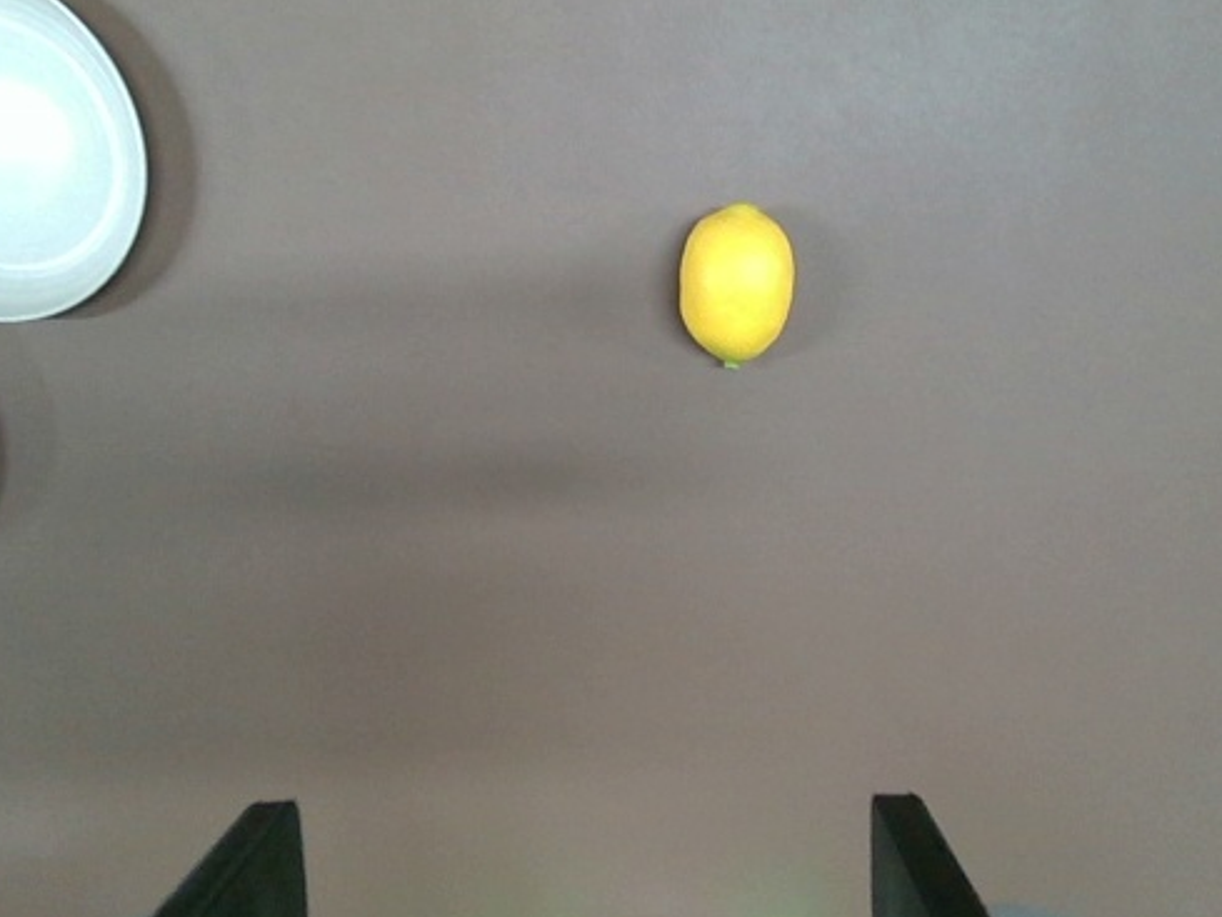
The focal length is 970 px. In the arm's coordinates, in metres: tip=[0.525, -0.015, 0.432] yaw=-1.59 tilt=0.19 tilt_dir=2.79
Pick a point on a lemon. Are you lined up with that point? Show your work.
Lemon: pixel (738, 273)
Spot straight below the gripper: (674, 344)
Gap right in the image ≈ 0.036 m
Gap up in the image ≈ 0.048 m
Image right, in the arm's axes = (cos(yaw), sin(yaw)) = (cos(-1.59), sin(-1.59)) = (-0.019, -1.000)
Image up, in the arm's axes = (-sin(yaw), cos(yaw)) = (1.000, -0.019)
Move = gap right × image right + gap up × image up = 0.036 × (-0.019, -1.000) + 0.048 × (1.000, -0.019) = (0.047, -0.037) m
New position = tip + move = (0.525, -0.015) + (0.047, -0.037) = (0.572, -0.052) m
Length of the move = √(0.047² + (-0.037)²) = 0.060 m
Lined up (within 0.02 m)? 0.060 ≥ 0.02, so no
